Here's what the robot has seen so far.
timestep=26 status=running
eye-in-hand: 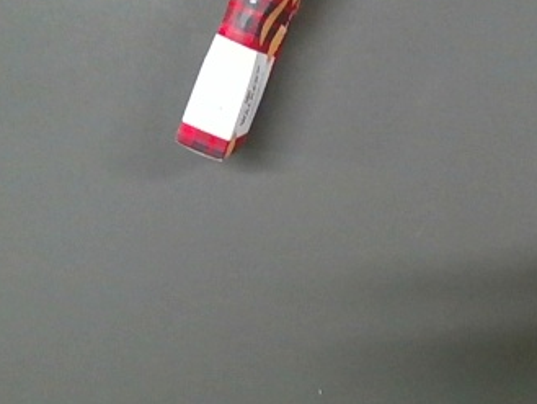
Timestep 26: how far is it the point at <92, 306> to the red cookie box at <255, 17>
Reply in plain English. About 13.3 in.
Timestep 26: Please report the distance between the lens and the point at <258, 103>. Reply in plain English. Its depth is about 23.6 in.
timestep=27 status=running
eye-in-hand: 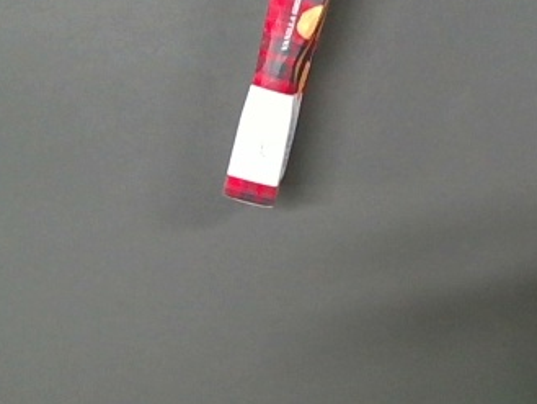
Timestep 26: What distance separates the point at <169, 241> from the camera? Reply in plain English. About 24.9 in from the camera.
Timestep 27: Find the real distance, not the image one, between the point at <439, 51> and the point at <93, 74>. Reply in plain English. Roughly 12.3 in in a straight line.
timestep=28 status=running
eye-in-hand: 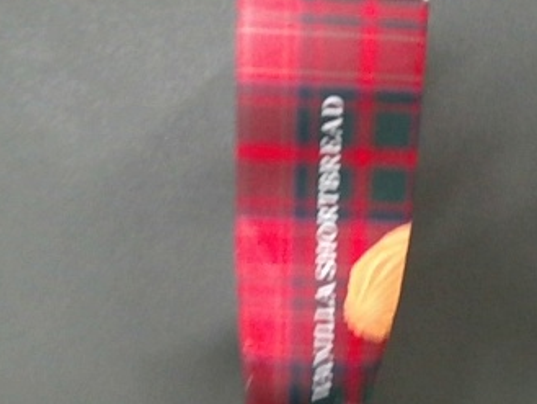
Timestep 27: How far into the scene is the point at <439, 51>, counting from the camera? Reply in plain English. 22.5 in or so.
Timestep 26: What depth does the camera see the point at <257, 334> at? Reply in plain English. Close to 25.2 in.
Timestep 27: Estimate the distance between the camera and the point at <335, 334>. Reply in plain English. I'd say 24.8 in.
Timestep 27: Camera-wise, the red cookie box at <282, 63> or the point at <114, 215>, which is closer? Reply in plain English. The red cookie box at <282, 63> is closer to the camera.
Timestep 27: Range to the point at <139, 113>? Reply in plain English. Roughly 23.8 in.
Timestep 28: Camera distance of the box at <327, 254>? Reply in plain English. It's 5.6 in away.
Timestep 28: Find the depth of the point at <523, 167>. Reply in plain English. The depth is 9.1 in.
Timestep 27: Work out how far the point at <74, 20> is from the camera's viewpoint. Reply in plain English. Depth: 23.3 in.
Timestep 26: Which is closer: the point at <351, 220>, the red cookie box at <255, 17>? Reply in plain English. The red cookie box at <255, 17> is nearer the lens.
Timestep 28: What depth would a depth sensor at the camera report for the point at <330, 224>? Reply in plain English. 5.5 in.
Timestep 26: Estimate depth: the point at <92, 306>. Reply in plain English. Depth: 25.7 in.
